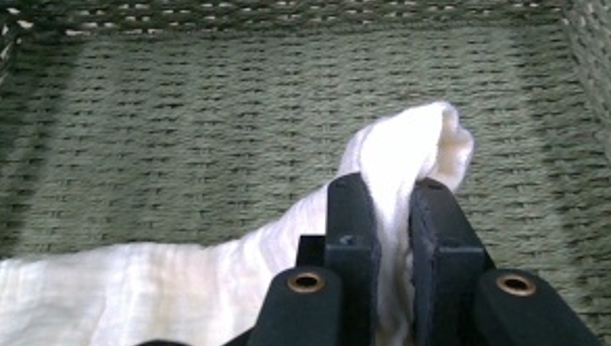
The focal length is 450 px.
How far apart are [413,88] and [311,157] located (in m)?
0.083

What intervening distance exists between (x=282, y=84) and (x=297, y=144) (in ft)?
0.158

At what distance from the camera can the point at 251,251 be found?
0.212 meters

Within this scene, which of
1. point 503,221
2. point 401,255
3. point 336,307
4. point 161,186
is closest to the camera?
point 336,307

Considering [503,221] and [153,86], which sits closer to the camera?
[503,221]

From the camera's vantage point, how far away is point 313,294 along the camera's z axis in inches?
2.59

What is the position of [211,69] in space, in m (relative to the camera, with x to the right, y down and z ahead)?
(-0.062, -0.068, 0.307)

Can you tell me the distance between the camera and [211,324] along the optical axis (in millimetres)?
204

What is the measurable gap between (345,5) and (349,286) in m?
0.260

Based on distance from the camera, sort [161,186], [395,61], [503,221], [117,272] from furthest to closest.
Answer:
[395,61] > [161,186] > [503,221] > [117,272]

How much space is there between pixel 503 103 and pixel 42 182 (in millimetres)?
282

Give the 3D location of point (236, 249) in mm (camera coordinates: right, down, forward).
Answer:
(-32, 36, 218)

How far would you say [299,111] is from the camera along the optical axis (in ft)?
0.942

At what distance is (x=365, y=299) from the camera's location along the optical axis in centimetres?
7.5

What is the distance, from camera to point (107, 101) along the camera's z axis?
298mm

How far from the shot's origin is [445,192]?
9.1 cm

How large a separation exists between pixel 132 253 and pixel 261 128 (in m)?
0.104

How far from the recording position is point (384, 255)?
0.298 feet

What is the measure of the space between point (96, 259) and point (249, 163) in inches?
3.69

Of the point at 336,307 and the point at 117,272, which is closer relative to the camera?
the point at 336,307

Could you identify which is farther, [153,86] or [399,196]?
[153,86]

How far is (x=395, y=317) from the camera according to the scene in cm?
8.7

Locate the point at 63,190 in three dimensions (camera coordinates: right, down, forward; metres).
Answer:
(-0.137, 0.010, 0.268)
